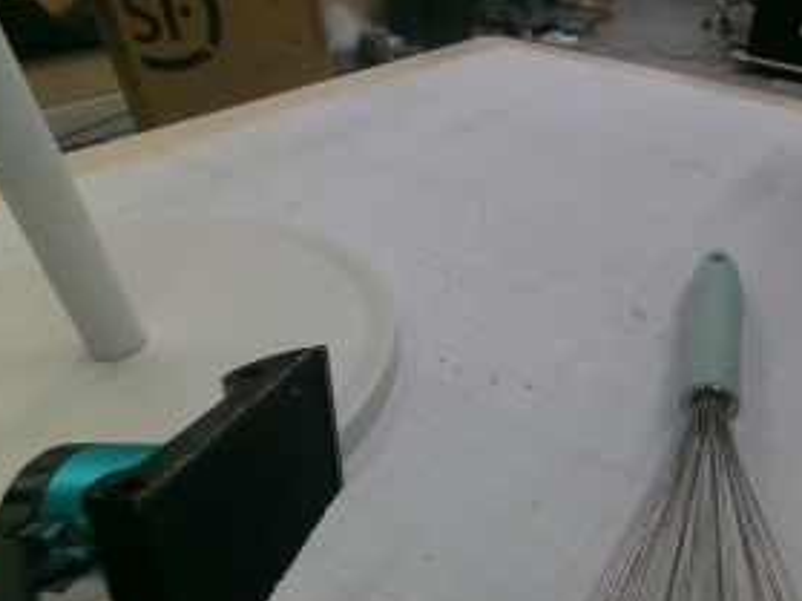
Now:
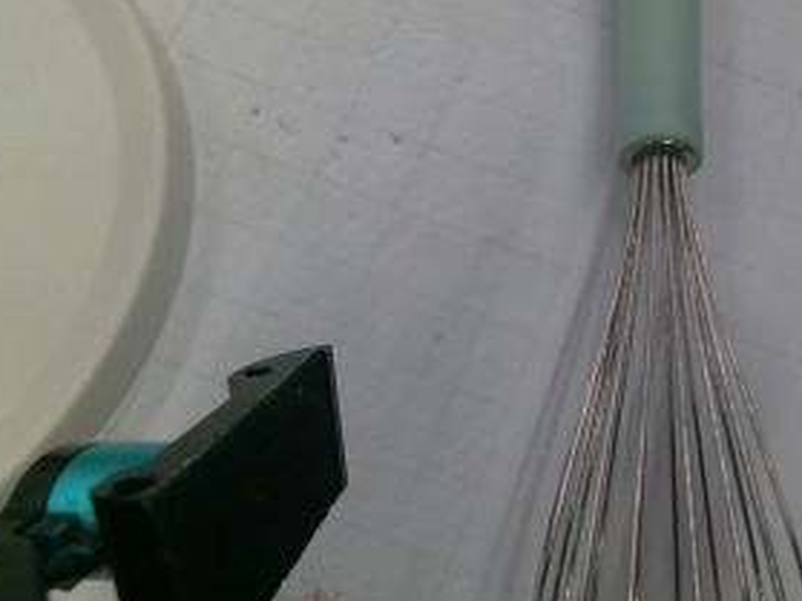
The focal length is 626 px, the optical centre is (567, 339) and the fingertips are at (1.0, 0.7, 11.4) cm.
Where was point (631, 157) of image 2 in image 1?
[689, 400]
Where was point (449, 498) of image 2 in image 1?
out of view
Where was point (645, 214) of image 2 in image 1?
[696, 431]
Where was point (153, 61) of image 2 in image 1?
[394, 328]
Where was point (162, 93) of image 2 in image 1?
[393, 339]
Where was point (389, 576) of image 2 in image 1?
out of view
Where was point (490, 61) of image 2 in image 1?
[598, 356]
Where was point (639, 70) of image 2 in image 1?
[698, 352]
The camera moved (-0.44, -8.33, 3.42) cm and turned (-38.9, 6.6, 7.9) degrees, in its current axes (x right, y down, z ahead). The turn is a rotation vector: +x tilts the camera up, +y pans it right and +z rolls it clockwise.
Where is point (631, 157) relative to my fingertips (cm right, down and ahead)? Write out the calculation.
Match in image 1: (689, 400)
Lens distortion: small
Corrected for the turn = (689, 400) rotated by (38.9, -6.6, -7.9) degrees = (604, -86)
Parallax in y = -86 - 157 = -243 px
Pixels from centre = -86 - 339 = -425 px
Depth = (focal length * move down - pixels from centre * move ahead) / parallax = (626 * (-8.33) - (-425) * 3.42) / (-243) = (-5214.58 - (-1453.5)) / (-243) = -3761.08 / (-243) = 15.5 cm
Right of the camera = (x - centre x) * depth / focal length = (631 - 567) * 15.5 / 626 = 1.6 cm
Down from the camera = (y - centre y) * depth / focal length = (157 - 339) * 15.5 / 626 = -4.5 cm
Offset = (right, down, depth) - fingertips = (1.6, -4.5, 15.5) - (1.0, 0.7, 11.4) = (0.6, -5.2, 4.1) cm
If I closed now, would that point be between the fingertips? no
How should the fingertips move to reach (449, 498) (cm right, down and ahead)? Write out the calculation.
Match in image 1: out of view, so can't triangulate
Estimated depth: about 15.0 cm
Right of the camera = (x - centre x) * depth / focal length = (449 - 567) * 15.0 / 626 = -2.8 cm
Down from the camera = (y - centre y) * depth / focal length = (498 - 339) * 15.0 / 626 = 3.8 cm
Offset = (right, down, depth) - fingertips = (-2.8, 3.8, 15.0) - (1.0, 0.7, 11.4) = (-3.8, 3.1, 3.6) cm
If I closed now, would that point be between the fingertips? no
